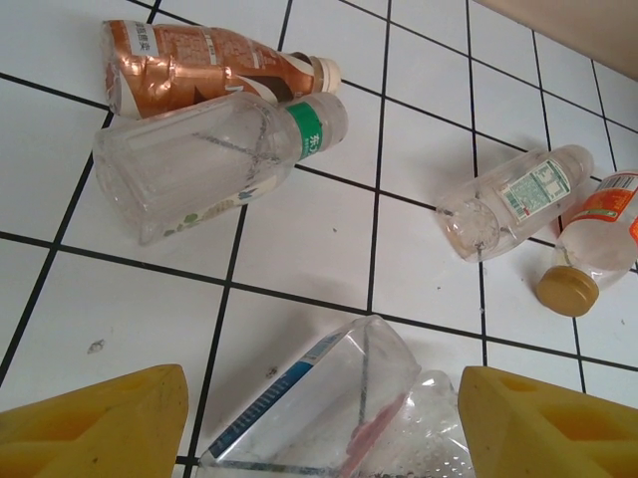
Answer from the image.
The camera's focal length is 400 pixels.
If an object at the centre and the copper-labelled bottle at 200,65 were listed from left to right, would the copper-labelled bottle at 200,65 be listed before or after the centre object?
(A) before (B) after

A

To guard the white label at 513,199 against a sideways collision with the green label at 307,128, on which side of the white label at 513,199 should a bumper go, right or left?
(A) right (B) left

B

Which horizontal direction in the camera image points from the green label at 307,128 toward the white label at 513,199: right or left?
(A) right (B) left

A

